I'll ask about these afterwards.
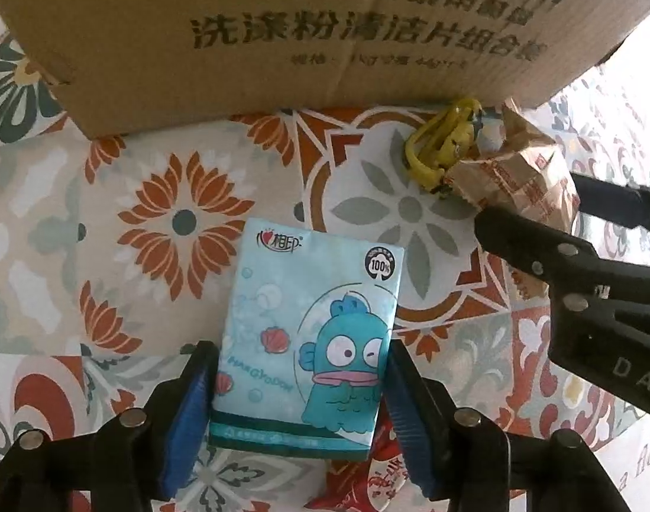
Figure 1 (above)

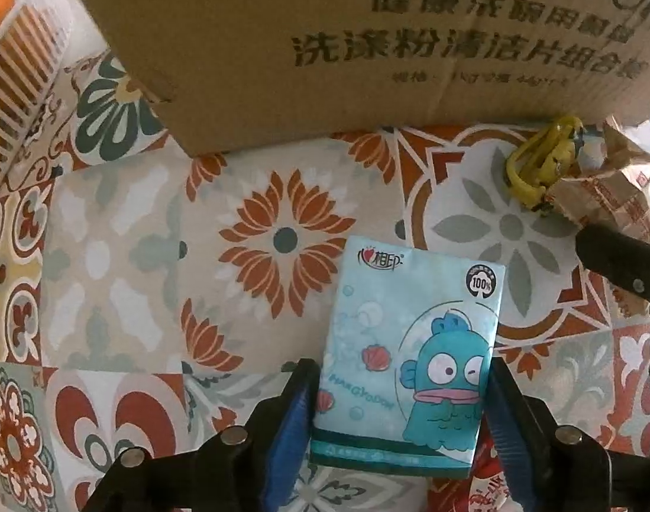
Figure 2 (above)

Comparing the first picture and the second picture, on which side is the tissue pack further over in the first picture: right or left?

Left.

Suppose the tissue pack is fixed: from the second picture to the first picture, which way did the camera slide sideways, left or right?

Right.

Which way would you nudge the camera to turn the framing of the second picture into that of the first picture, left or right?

Right.

